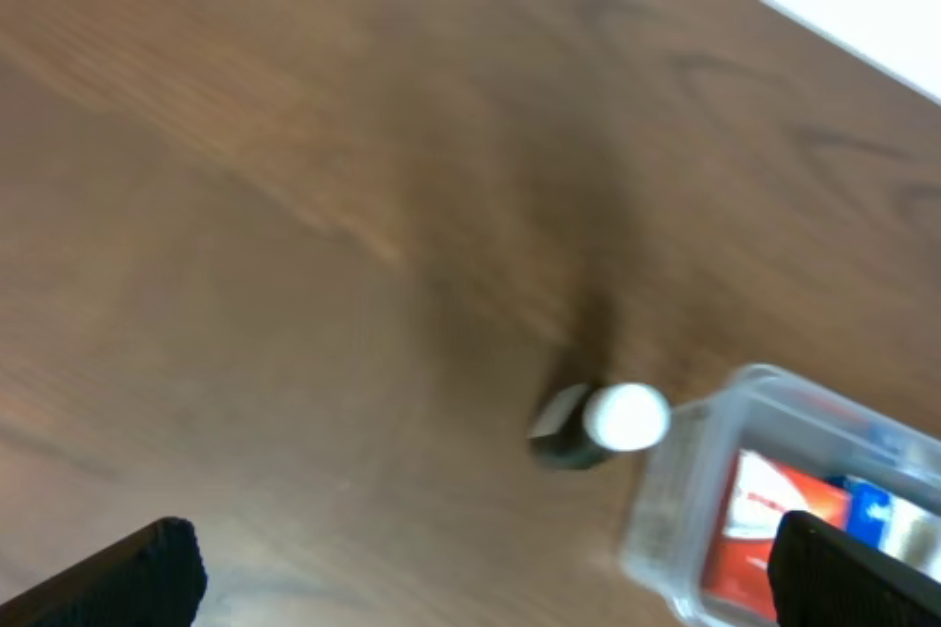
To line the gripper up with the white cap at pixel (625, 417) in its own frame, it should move 2.7 inches to the right and 3.1 inches down.
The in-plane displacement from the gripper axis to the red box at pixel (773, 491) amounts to 6.9 inches to the right and 6.5 inches down.
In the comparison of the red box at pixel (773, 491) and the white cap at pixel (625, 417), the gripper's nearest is the white cap.
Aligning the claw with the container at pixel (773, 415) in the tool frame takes 6.7 inches to the right and 4.6 inches down.
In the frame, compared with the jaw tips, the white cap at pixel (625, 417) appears higher.
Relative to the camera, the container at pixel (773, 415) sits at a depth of 13.2 inches.
